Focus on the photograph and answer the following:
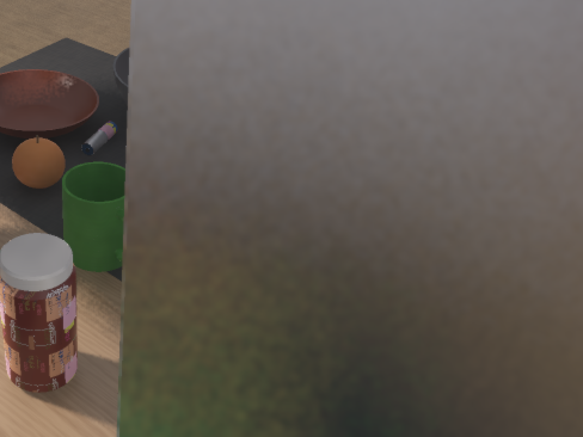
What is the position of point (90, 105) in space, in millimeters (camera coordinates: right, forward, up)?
(-273, 968, 154)

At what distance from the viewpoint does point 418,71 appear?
260mm

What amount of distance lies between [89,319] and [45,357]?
110 millimetres

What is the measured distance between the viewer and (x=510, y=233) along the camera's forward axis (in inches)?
11.72

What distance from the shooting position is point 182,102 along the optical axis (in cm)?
27.1

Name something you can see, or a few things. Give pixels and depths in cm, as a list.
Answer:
- jar (38, 311): 54.4 cm
- bowl (34, 103): 98.5 cm
- battery (99, 139): 91.7 cm

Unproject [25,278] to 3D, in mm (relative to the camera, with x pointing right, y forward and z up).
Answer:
(-199, 527, -45)

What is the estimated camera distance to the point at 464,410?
0.360 meters

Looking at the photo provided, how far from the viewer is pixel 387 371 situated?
34.9 cm

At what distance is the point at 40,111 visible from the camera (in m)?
0.970

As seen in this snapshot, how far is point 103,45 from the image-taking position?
108.66 inches

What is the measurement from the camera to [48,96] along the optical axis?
99.5 centimetres
